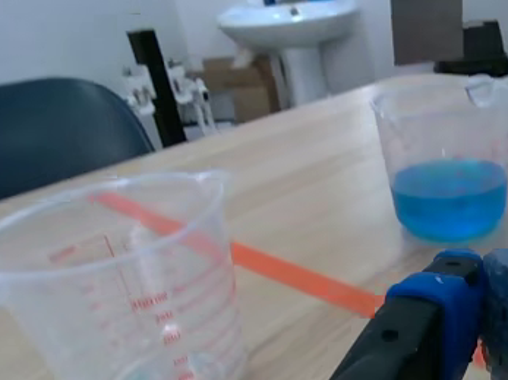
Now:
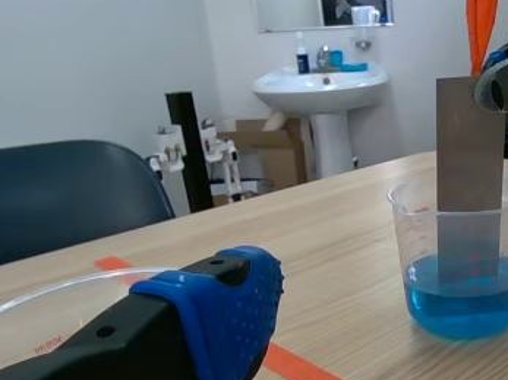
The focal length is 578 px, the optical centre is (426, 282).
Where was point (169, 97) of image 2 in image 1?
[131, 36]
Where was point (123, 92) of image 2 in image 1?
[82, 34]
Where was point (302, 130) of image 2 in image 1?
[272, 67]
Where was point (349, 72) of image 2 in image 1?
[317, 1]
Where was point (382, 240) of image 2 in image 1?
[366, 159]
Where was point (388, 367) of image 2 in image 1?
[382, 269]
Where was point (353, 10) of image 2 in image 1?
out of view
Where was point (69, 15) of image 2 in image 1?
out of view
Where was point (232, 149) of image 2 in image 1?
[202, 89]
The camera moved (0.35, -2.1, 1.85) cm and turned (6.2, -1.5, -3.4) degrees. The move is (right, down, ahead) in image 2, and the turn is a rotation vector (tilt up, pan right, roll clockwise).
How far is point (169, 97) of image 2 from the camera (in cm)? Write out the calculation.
Match in image 1: (131, 36)
Lens distortion: small
With the camera's turn undone = (131, 36) rotated by (-6.2, 1.5, 3.4) degrees = (173, 94)
Shift in x = 173 - 169 = 4 px, too small to triangulate
Estimated depth ≈ 173.0 cm
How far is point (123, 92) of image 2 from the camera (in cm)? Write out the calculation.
Match in image 1: (82, 34)
Lens distortion: too large to triangulate
Estimated depth ≈ 200.9 cm
